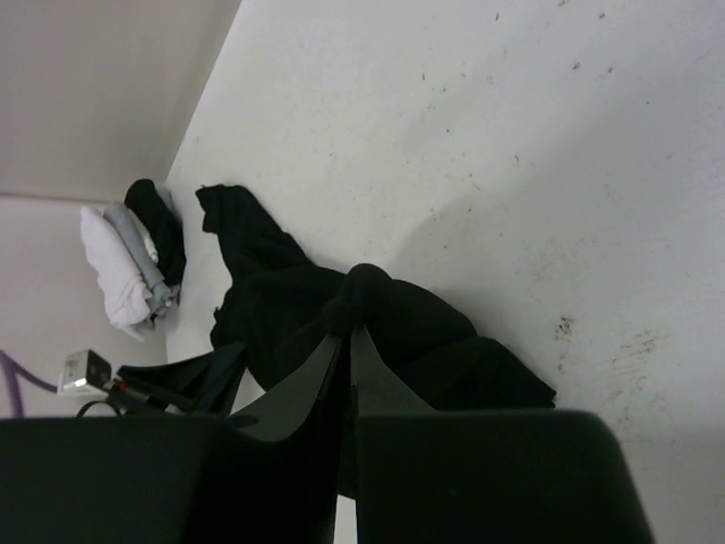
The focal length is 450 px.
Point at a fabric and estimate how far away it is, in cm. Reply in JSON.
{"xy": [125, 289], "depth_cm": 66.1}
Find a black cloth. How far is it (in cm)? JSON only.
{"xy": [283, 303], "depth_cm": 36.0}
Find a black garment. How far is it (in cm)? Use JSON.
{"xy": [142, 198], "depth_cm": 69.6}
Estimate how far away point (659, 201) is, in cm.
16.0
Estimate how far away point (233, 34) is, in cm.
49.8
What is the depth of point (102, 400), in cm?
41.6
